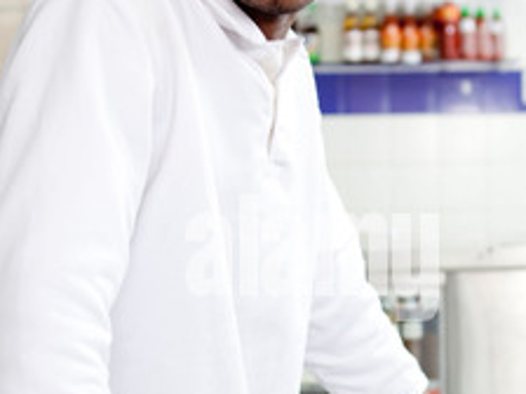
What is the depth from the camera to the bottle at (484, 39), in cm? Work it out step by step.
Edges: (484, 11), (485, 62)
Physical size parallel to the image plane ≈ 26.9 cm
Apparent size = √((485 - 484)² + (62 - 11)²) = 51 px
Focal length ≈ 1120 px
Depth = focal length · physical size / apparent size = 1120 · 26.9 / 51 = 590.7 cm
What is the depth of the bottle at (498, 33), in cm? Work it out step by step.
Edges: (496, 9), (498, 63)
Physical size parallel to the image plane ≈ 28.2 cm
Apparent size = √((498 - 496)² + (63 - 9)²) = 54 px
Depth = focal length · physical size / apparent size = 1120 · 28.2 / 54 = 584.9 cm
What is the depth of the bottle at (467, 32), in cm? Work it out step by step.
Edges: (467, 9), (467, 61)
Physical size parallel to the image plane ≈ 27.4 cm
Apparent size = 61 - 9 = 52 px
Depth = focal length · physical size / apparent size = 1120 · 27.4 / 52 = 590.2 cm
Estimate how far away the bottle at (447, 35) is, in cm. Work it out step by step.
Edges: (447, 2), (447, 61)
Physical size parallel to the image plane ≈ 31.2 cm
Apparent size = 61 - 2 = 59 px
Depth = focal length · physical size / apparent size = 1120 · 31.2 / 59 = 592.3 cm
